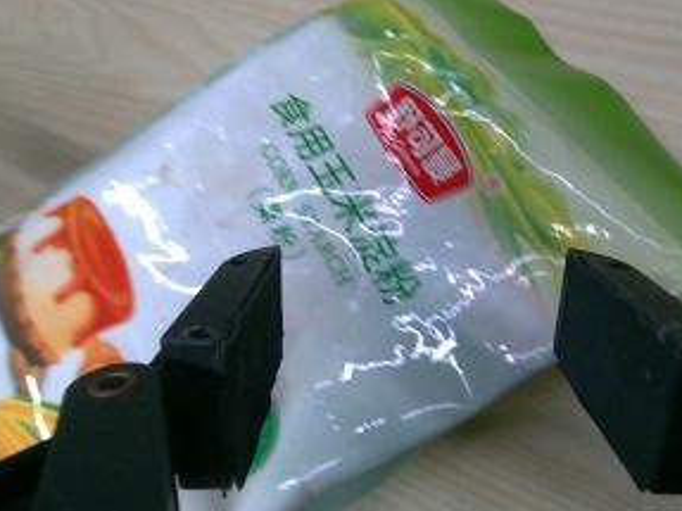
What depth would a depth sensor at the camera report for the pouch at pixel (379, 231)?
138mm

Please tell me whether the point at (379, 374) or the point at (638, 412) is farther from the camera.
the point at (379, 374)

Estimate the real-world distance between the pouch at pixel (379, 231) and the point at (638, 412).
79mm

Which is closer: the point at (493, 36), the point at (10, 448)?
the point at (10, 448)

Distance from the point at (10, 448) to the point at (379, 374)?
85mm

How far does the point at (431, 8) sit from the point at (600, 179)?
76mm

